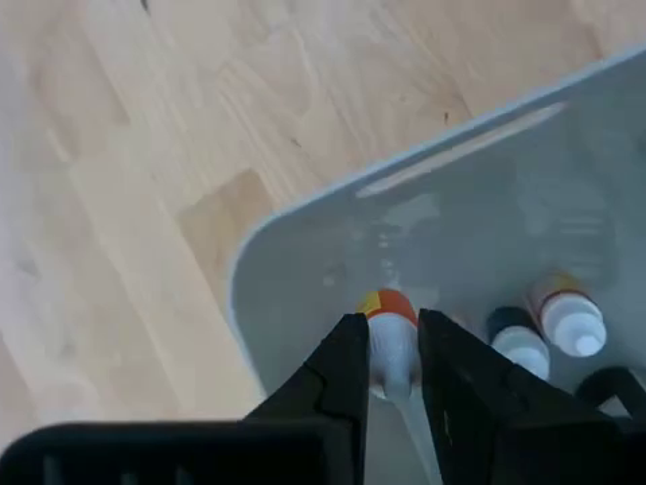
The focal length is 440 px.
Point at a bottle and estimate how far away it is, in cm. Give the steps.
Position in the image: (567, 314)
Opposite edges: (544, 336), (590, 299)
Span in pixels = sqrt((590 - 544)**2 + (336 - 299)**2) = 59 px
Real span ~ 1.8 cm
Depth = focal length * real span / span in pixels = 440 * 1.8 / 59 = 13.4 cm
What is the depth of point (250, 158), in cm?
19.6
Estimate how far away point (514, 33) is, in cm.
16.1
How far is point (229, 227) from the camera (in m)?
0.204
